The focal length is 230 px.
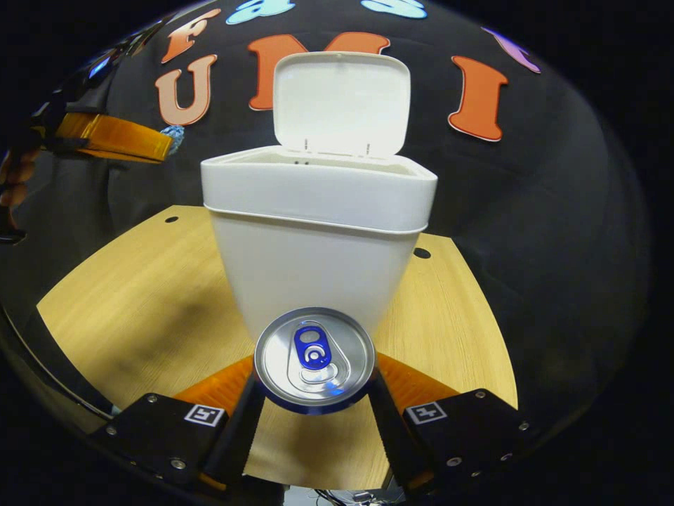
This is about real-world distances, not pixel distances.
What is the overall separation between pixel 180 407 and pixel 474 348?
1.323 feet

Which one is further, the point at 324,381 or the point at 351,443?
the point at 351,443

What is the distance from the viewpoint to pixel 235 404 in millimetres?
73

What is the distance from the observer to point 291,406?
8.9 cm

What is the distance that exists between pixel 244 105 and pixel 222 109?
0.07 m

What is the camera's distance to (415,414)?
2.44 inches

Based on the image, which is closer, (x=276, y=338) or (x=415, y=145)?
(x=276, y=338)

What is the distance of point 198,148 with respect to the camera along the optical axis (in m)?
0.54

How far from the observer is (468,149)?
458 mm

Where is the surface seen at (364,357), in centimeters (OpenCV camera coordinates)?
(1.6, 6.2, 11.2)

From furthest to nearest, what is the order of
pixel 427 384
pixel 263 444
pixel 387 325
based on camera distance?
1. pixel 387 325
2. pixel 263 444
3. pixel 427 384

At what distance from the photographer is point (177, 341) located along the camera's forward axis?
0.838 feet

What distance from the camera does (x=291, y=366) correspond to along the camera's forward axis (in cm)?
10.4

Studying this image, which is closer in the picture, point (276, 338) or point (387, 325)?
point (276, 338)

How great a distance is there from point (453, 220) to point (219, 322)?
0.64 m

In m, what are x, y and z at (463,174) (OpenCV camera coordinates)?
(0.335, -0.237, 0.511)

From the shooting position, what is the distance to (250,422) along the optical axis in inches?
2.89

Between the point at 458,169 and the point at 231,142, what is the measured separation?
0.61 m

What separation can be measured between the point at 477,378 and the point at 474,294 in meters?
0.23

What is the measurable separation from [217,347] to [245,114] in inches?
24.33

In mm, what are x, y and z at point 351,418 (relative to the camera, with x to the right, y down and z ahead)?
(25, 215, 203)

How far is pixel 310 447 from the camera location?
0.16 m

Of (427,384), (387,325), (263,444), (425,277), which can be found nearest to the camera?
(427,384)
